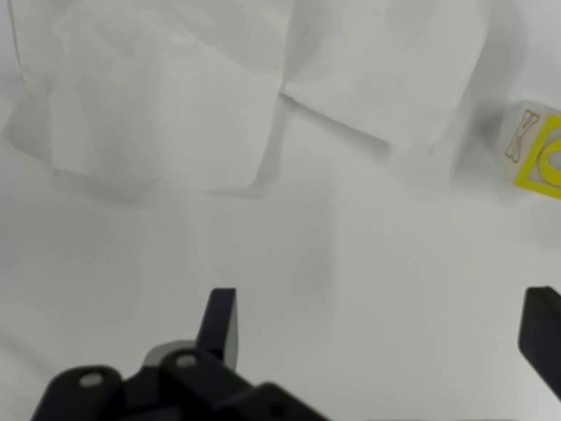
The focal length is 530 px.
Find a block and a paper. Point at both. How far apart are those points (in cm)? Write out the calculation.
Block: at (555, 146), depth ≈ 20.5 cm
Paper: at (158, 55), depth ≈ 22.9 cm
Offset in the image plane ≈ 16.4 cm
Depth offset = 22.9 − 20.5 = 2.4 cm
Distance = √(offset in the image plane² + depth offset²) = √(16.4² + 2.4²) = 16.6 cm
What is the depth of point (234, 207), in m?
0.260
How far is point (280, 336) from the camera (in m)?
0.289
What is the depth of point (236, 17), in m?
0.207
